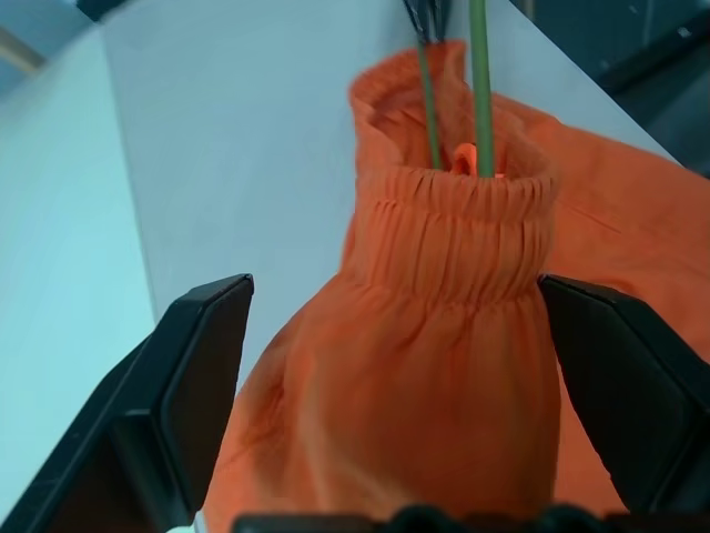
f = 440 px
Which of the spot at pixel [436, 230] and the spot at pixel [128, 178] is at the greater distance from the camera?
The spot at pixel [128, 178]
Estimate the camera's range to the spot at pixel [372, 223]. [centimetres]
10.3 centimetres
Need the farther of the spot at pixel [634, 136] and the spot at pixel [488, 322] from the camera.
The spot at pixel [634, 136]
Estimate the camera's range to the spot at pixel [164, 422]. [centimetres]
6.1 centimetres
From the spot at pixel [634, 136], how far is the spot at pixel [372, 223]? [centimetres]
23.5 centimetres
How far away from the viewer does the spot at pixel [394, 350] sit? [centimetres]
9.7 centimetres
